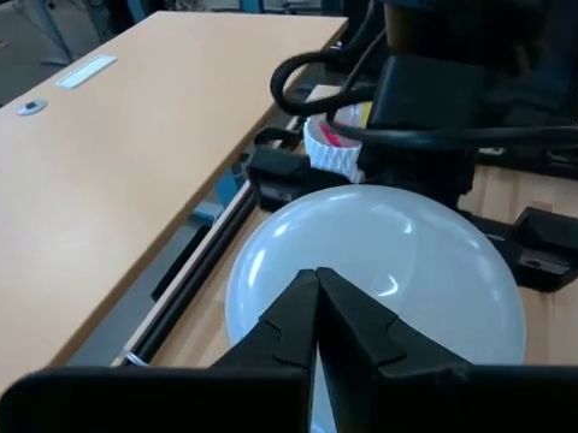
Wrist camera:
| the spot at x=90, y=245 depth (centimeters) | 59.1 |
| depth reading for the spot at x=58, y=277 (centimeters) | 55.7 |
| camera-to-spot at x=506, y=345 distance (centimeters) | 11.5 |
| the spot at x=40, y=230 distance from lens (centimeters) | 62.8 |
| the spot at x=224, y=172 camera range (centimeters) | 67.8 |
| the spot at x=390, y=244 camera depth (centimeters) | 13.5 |
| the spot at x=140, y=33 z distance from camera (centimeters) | 112.5 |
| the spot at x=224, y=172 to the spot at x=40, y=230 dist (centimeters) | 31.5 |
